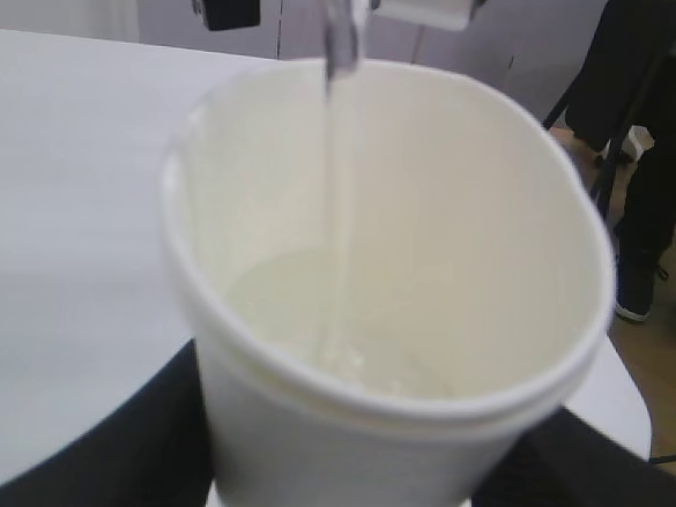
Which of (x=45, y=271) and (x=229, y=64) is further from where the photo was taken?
(x=229, y=64)

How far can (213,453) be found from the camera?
105 mm

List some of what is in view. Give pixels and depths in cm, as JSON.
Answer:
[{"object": "cup", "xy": [396, 317], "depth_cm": 13.0}]

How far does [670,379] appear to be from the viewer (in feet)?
4.36

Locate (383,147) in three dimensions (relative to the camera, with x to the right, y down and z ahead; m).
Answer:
(0.009, -0.021, 0.113)

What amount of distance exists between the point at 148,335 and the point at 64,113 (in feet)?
0.76

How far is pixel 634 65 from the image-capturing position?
50.46 inches

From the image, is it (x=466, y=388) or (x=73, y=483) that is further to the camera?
(x=466, y=388)

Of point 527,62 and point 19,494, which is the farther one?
point 527,62

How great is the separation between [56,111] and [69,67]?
0.257 ft

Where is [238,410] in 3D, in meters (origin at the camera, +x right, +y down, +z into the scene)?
(-0.013, 0.021, 0.076)

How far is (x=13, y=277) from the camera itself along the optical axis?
29.5 cm

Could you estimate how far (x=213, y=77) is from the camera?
1.657 feet

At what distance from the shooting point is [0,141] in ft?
1.26

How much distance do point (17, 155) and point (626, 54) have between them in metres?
1.34

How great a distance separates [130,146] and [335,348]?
0.32 m

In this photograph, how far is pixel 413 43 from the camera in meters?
1.65

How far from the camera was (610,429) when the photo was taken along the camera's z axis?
0.29 m
